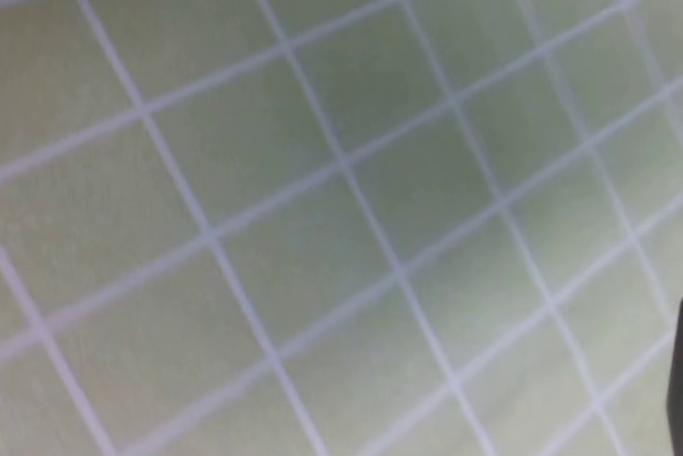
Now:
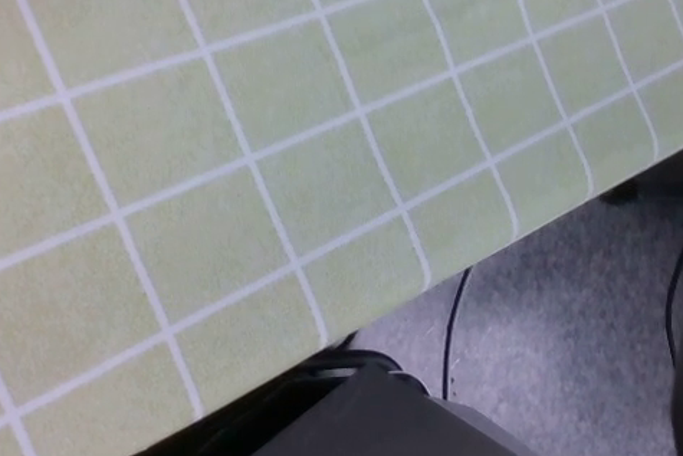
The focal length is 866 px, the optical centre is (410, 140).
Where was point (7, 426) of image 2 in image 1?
out of view
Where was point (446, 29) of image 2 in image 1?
[495, 435]
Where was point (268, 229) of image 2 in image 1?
out of view
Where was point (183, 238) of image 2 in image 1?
out of view
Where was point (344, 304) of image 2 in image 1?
out of view
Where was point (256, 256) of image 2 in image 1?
out of view
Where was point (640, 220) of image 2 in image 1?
hidden
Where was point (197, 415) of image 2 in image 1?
out of view
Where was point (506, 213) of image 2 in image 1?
out of view
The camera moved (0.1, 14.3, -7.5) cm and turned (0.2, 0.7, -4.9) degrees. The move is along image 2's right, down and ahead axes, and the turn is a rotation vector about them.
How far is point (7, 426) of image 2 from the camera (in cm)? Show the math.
Match in image 1: out of view, so can't triangulate
Depth by eye ~ 24.6 cm
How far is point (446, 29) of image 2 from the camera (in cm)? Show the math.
Match in image 1: (495, 435)
Lens distortion: small
Without the rotation = (495, 435) rotated by (-0.2, -0.7, 4.9) degrees = (459, 444)
Disparity in y = 444 - 29 = 415 px
Pixels from centre = 444 - 140 = 304 px
Depth = (focal length * move down - pixels from centre * move ahead) / disparity = (866 * 14.3 - 304 * (-7.5)) / 415 = (12383.8 - (-2280)) / 415 = 14663.8 / 415 = 35.3 cm
